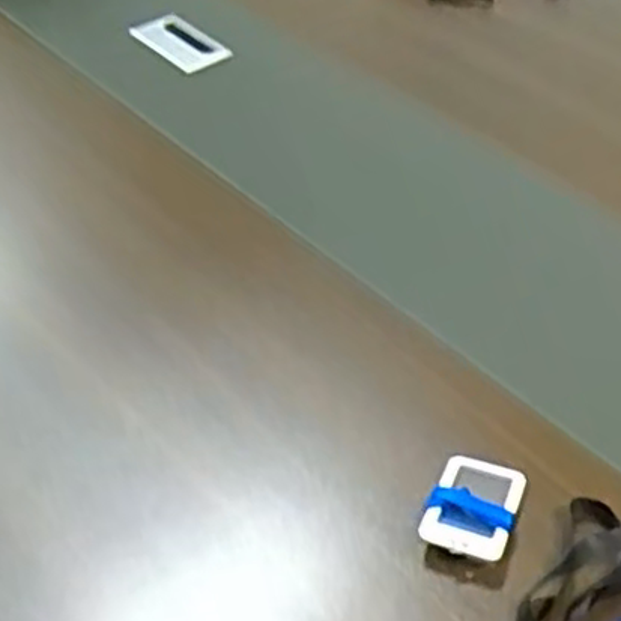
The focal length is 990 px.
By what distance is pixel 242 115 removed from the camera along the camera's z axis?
1.35 m

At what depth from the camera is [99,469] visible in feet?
2.98

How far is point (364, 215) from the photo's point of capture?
4.363ft

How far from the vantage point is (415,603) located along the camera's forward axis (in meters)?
0.76

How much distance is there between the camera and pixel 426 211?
129.0cm

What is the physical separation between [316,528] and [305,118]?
0.69 m

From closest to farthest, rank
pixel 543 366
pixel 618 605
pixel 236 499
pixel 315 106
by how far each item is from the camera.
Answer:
pixel 618 605 < pixel 236 499 < pixel 543 366 < pixel 315 106

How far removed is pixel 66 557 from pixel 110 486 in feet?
0.25

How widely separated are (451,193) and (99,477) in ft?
1.96

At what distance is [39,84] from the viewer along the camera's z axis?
1359 millimetres

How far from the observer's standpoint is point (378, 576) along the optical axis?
77.5 centimetres

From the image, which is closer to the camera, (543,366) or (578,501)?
(578,501)

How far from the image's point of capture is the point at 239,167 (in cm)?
134.8

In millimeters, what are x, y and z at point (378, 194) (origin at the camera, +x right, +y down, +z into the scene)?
(90, -153, 1323)

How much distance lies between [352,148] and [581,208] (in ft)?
1.10

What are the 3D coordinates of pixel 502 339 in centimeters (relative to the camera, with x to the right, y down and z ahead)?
(23.1, 3.4, 118.3)

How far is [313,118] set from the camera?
1349 millimetres

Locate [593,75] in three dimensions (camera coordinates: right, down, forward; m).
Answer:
(0.402, -0.332, 1.416)

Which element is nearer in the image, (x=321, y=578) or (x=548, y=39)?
(x=321, y=578)

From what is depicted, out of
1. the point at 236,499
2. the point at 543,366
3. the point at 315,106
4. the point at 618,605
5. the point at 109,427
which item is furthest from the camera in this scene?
the point at 315,106

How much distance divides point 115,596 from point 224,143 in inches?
28.06

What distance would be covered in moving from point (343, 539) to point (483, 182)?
586mm
